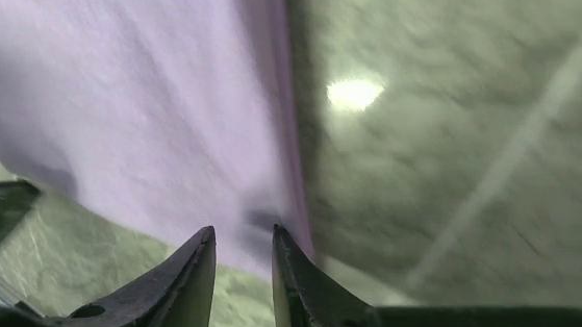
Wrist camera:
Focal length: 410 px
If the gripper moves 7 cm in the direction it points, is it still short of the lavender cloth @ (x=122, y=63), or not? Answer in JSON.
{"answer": false}
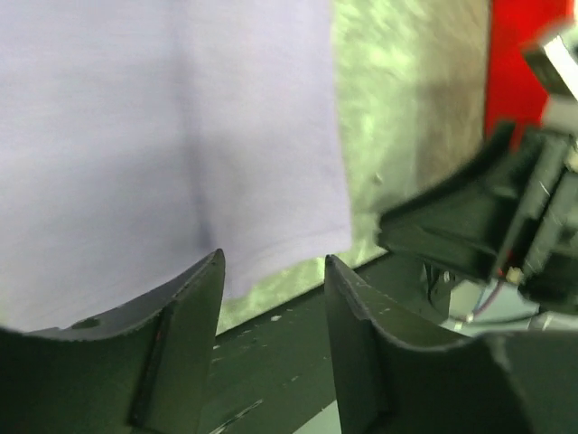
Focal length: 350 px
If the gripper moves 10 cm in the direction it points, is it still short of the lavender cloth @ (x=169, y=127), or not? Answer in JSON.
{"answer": false}
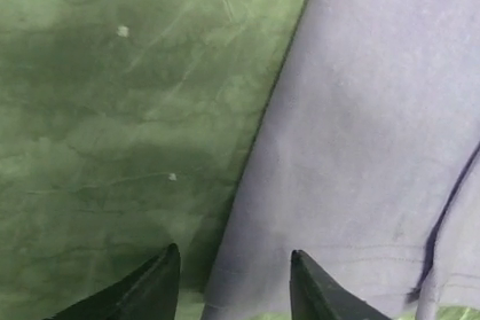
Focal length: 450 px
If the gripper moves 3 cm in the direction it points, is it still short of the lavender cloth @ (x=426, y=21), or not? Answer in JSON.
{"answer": true}
